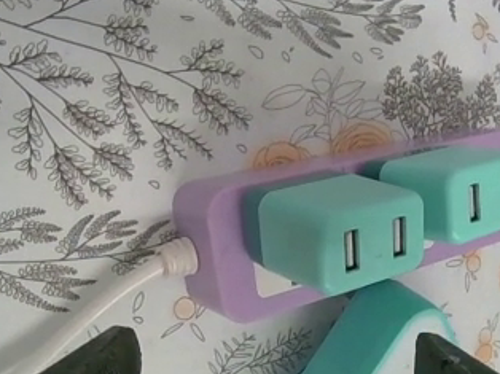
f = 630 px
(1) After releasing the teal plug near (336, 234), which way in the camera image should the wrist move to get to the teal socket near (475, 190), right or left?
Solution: right
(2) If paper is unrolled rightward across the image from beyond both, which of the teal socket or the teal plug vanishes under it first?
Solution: the teal plug
